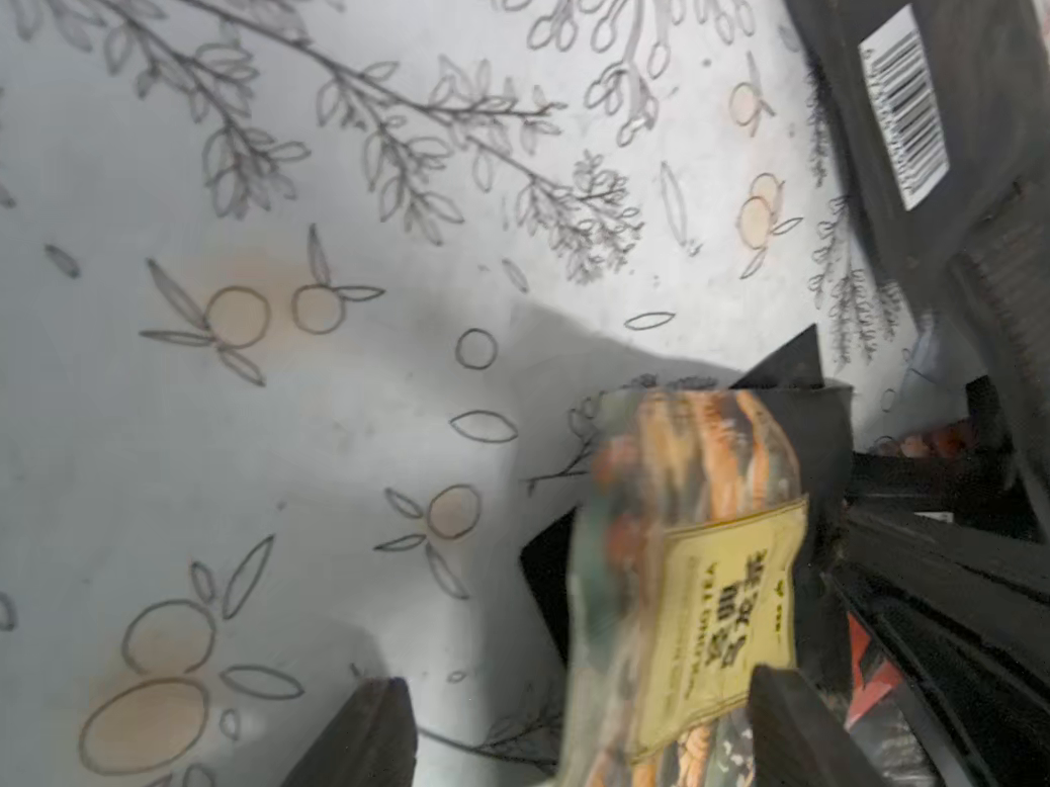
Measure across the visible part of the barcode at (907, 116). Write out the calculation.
True size: about 3.6 cm
Opposite edges: (884, 25), (927, 195)
Size in pixels = sqrt((927 - 884)^2 + (195 - 25)^2) = 175 px
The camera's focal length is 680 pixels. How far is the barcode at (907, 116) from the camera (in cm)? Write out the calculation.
Depth = focal length * true size / size in pixels = 680 * 3.6 / 175 = 14.0 cm
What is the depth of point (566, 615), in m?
0.115
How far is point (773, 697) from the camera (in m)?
0.086
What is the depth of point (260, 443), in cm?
8.2
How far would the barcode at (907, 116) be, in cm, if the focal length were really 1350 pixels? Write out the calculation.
Depth = focal length * true size / size in pixels = 1350 * 3.6 / 175 = 27.8 cm
